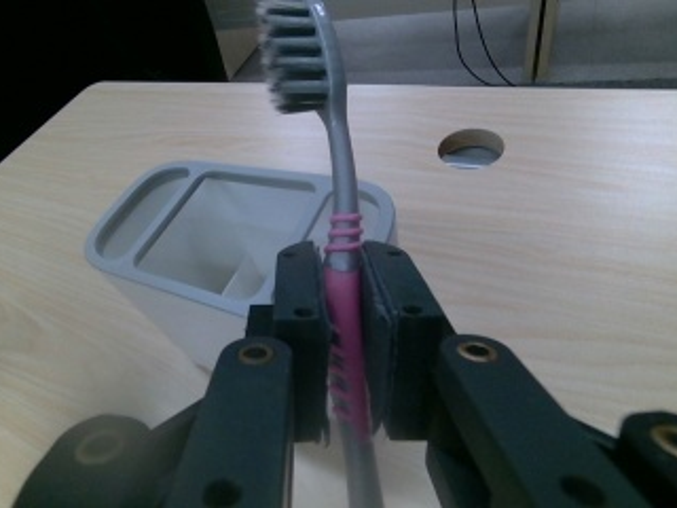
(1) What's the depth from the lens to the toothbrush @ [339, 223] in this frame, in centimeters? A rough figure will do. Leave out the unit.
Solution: 10
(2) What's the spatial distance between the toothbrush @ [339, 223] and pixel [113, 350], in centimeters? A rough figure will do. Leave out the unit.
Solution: 29
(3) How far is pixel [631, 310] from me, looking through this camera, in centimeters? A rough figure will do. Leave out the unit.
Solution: 27
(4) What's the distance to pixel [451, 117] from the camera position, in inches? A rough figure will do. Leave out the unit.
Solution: 16
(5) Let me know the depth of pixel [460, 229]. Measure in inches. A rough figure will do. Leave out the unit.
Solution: 13
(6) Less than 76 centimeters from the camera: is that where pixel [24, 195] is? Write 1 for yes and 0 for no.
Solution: 1
